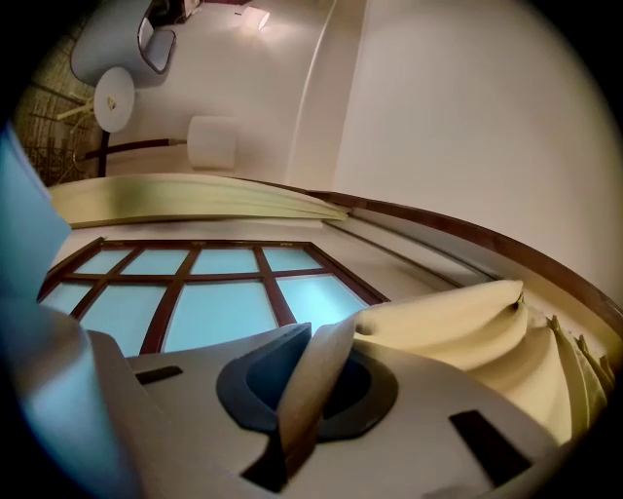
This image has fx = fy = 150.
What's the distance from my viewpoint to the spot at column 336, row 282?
Roughly 478 mm from the viewpoint.
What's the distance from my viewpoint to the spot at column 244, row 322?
Roughly 264 mm from the viewpoint.
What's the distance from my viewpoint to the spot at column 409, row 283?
Roughly 530 mm from the viewpoint.
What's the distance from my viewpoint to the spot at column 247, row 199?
Roughly 704 mm from the viewpoint.
